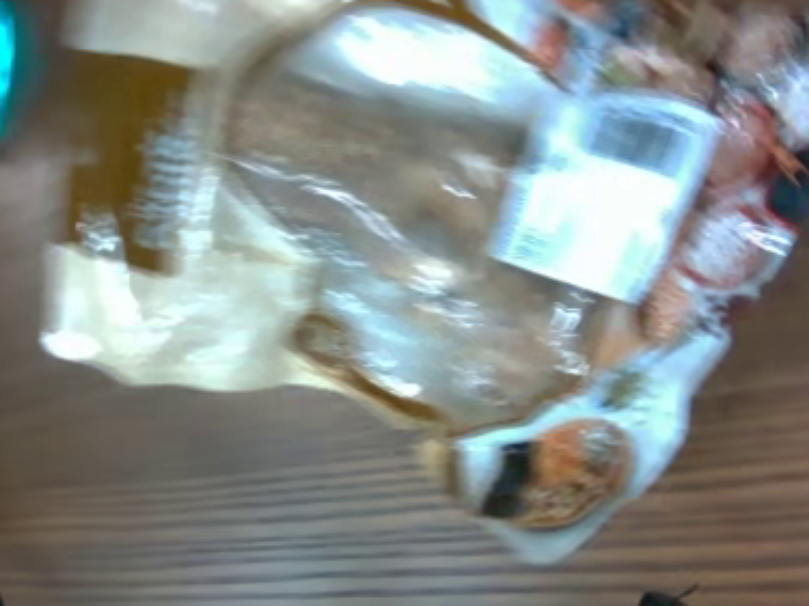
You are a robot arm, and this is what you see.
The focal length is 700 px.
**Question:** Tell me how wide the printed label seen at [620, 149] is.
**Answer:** To grasp the printed label seen at [620, 149], the gripper must open about 4.2 cm.

